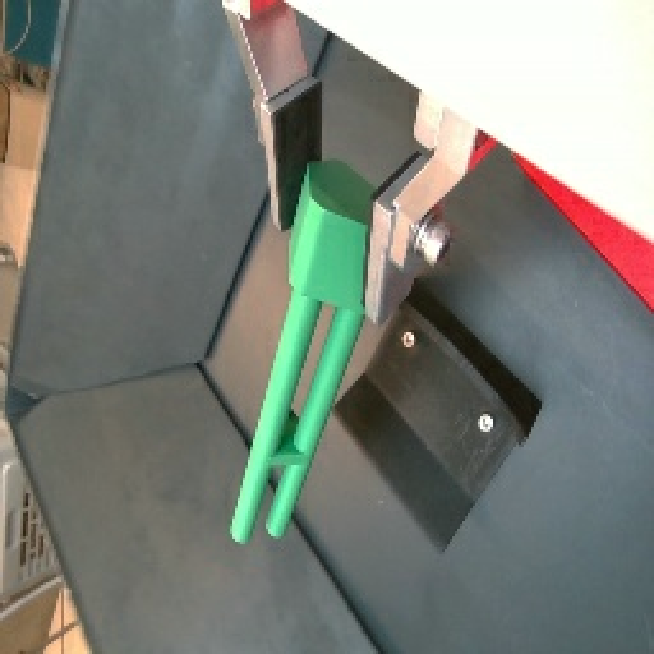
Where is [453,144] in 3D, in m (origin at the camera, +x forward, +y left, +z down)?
(0.092, -0.031, -0.032)

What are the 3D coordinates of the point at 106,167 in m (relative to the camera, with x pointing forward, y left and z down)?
(0.395, 0.213, -0.120)

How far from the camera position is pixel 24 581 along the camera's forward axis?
40.97 inches

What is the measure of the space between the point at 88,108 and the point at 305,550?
0.384 m

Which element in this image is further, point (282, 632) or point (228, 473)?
point (228, 473)

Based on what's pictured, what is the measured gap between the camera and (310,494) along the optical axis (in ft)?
1.341

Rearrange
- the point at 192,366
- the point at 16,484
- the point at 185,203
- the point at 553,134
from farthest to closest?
the point at 16,484
the point at 192,366
the point at 185,203
the point at 553,134

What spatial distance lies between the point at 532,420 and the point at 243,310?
0.302 metres

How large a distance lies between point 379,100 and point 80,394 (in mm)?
433

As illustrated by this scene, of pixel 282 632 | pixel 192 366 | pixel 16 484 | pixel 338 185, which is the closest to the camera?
pixel 338 185

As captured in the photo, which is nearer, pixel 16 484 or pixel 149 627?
pixel 149 627

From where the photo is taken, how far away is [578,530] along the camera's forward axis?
0.276 metres

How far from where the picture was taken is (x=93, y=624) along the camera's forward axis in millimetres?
388

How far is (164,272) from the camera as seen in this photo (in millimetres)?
438

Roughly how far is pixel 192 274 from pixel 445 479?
303mm

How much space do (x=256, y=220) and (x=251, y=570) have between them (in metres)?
0.270

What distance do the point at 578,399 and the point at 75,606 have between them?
0.476 m

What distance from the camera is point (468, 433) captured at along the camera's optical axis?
1.014ft

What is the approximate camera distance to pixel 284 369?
0.504 feet

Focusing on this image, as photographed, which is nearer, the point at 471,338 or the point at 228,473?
the point at 471,338

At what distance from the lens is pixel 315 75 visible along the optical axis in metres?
0.379

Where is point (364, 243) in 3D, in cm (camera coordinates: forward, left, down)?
(12.8, -1.4, -2.0)

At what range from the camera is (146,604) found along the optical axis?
0.391 m
